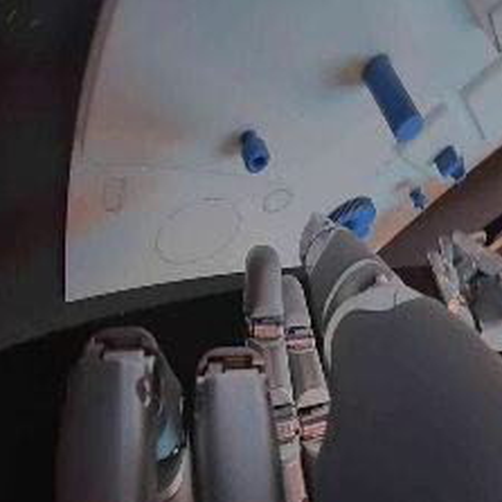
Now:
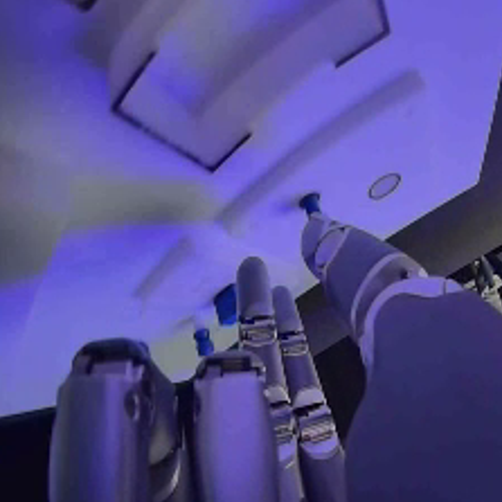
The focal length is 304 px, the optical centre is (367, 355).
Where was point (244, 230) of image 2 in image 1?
[474, 99]
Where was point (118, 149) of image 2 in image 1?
[447, 33]
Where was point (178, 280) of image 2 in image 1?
[428, 134]
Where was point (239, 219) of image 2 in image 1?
[476, 90]
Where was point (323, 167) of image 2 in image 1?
out of view
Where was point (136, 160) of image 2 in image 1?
[449, 42]
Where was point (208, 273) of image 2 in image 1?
[443, 132]
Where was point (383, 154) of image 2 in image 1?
out of view
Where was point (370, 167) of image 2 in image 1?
out of view
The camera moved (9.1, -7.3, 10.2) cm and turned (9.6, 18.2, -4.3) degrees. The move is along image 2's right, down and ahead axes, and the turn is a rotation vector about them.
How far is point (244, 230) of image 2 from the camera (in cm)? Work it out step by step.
Match in image 1: (474, 99)
Lens distortion: too large to triangulate
Estimated depth: about 14.9 cm
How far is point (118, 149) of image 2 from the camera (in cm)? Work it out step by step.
Match in image 1: (447, 33)
Lens distortion: too large to triangulate
Estimated depth: about 7.2 cm
